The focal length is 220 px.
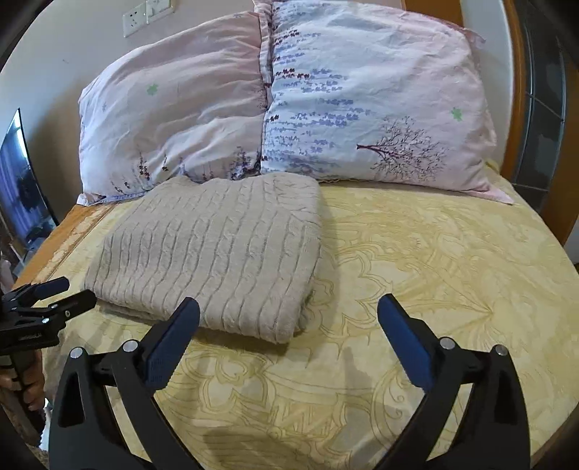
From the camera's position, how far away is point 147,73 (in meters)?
0.262

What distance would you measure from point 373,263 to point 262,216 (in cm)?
11.2

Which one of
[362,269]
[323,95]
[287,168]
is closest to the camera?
[362,269]

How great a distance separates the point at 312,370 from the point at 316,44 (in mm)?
413

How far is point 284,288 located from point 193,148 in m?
0.306

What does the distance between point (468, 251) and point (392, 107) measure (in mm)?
211

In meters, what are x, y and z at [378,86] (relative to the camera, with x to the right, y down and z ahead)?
(0.125, -0.206, 0.242)

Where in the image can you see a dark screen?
(22, 181)

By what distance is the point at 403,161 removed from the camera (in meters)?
0.274

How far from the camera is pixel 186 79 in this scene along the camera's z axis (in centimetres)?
27.8

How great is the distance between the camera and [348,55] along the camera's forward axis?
0.805ft

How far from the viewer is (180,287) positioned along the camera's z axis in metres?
0.153

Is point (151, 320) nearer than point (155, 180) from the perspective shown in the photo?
Yes

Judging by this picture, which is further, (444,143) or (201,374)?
(444,143)

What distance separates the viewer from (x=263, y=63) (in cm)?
29.4

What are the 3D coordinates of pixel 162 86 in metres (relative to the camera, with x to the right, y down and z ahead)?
(-0.219, -0.257, 0.275)

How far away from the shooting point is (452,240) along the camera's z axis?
212 mm

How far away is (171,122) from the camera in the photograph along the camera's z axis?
31.5cm
